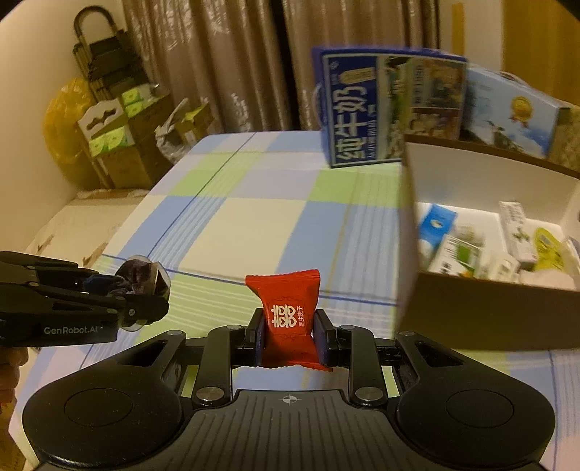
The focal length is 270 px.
Input: please estimate depth for the red foil candy packet at [288, 315]
Output: About 13.3cm
Input: Estimate the distance from the camera to the surface at [243, 262].
Output: About 36.3cm
Input: Check the photo: how much farther is the surface at [204, 128] than the surface at [96, 315]?
Output: About 93.3cm
Input: Tell me how far into the scene the surface at [356, 380] sits, measured from the camera.
Output: About 6.4cm
Input: Estimate the distance from the camera to the surface at [191, 199].
Output: About 48.7cm
Input: The surface at [330, 51] and the surface at [257, 37]: which one is nearer to the camera?
Output: The surface at [330, 51]
